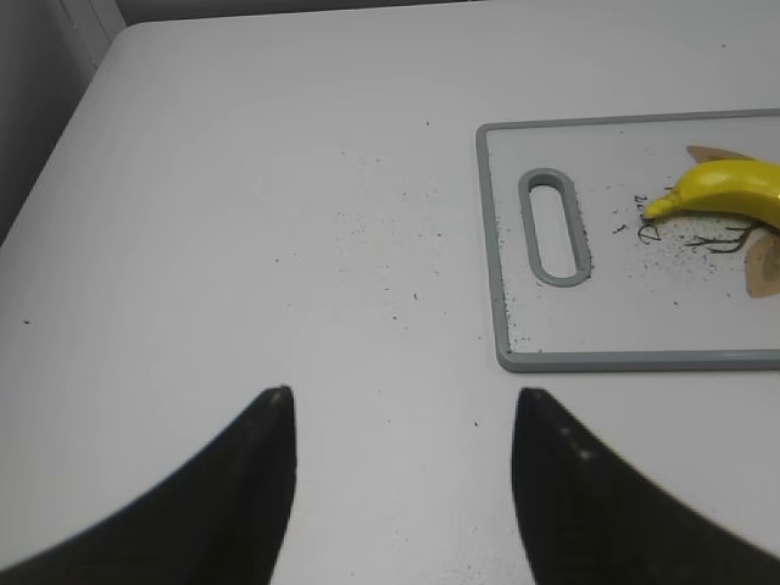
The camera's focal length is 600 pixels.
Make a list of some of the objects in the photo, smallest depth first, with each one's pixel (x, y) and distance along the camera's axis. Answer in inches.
- gray white cutting board: [647, 290], 15.2 in
- yellow banana: [751, 188], 15.6 in

